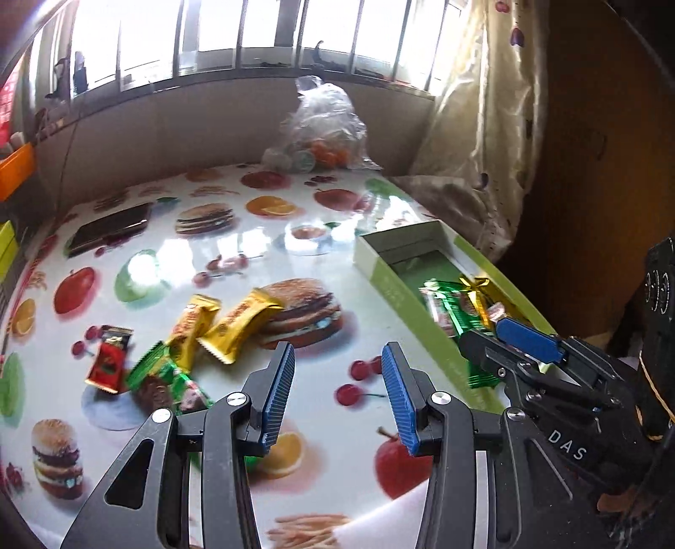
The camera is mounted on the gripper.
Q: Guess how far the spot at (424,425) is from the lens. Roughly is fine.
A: It's about 7 centimetres away.
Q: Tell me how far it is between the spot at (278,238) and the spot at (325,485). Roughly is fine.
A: 28 centimetres or so.
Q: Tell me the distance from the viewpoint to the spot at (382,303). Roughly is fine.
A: Close to 27 centimetres.
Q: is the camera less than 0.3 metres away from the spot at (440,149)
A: no
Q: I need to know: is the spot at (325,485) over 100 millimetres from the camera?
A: yes
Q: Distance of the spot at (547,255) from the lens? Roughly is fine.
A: Its depth is about 69 centimetres.
